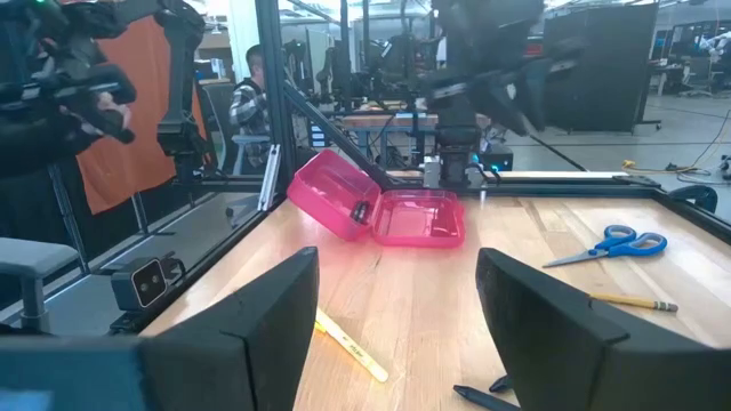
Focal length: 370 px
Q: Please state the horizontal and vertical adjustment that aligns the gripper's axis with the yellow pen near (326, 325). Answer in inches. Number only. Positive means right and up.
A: (-1.9, -7.3)
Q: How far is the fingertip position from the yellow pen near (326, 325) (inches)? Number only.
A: 11.0
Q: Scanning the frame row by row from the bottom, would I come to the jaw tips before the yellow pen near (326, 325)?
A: no
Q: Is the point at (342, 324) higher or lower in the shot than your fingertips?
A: lower
